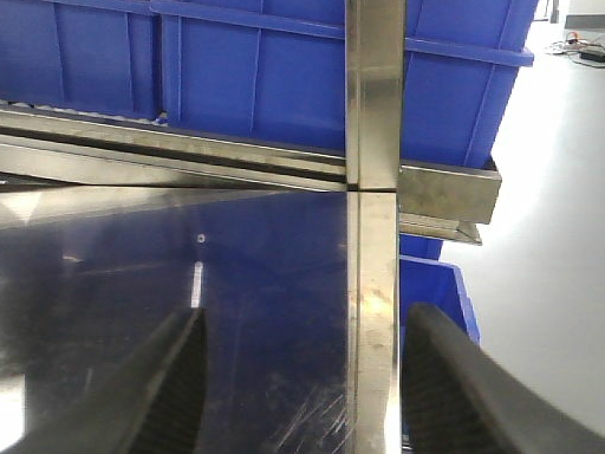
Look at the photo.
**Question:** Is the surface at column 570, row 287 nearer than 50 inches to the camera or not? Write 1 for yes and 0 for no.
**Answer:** 0

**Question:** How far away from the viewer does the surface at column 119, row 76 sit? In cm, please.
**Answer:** about 80.5 centimeters

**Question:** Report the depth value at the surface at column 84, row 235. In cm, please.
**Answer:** about 63.2 centimeters

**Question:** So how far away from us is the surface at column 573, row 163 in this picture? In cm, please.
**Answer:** about 244.6 centimeters

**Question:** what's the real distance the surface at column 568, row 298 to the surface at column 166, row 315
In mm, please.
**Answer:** about 1471 millimeters

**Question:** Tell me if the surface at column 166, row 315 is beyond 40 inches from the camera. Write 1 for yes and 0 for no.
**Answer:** 0

